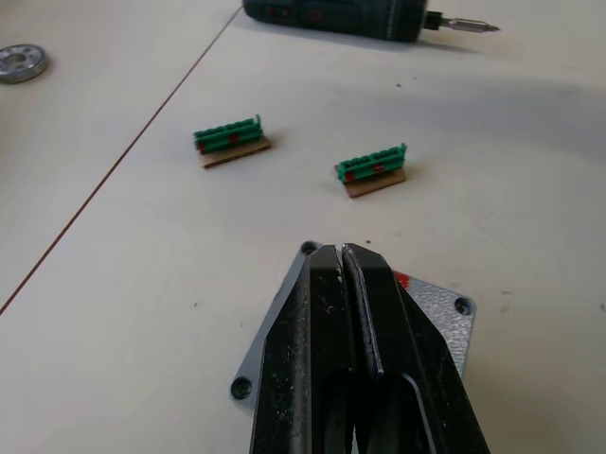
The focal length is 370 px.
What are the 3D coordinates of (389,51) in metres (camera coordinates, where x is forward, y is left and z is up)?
(0.341, -0.079, 0.160)

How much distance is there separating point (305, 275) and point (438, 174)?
0.210 m

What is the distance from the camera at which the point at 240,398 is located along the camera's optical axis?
13.1 centimetres

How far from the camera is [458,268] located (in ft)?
0.720

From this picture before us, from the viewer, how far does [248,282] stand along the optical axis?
209 millimetres

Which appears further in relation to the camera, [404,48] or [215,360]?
[404,48]

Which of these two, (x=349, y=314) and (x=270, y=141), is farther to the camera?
(x=270, y=141)

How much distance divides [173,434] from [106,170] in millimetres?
173

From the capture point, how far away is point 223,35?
13.65 inches

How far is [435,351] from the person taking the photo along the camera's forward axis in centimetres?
6.4

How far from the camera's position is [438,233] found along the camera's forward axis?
0.765ft

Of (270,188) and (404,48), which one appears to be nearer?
(270,188)

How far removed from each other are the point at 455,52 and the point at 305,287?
0.349 meters

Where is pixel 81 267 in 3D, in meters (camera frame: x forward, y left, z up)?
(0.211, 0.127, -0.024)

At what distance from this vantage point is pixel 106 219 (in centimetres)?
22.9

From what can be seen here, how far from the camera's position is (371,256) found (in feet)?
0.276

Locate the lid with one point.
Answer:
(432,316)

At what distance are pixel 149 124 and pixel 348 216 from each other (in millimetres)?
167
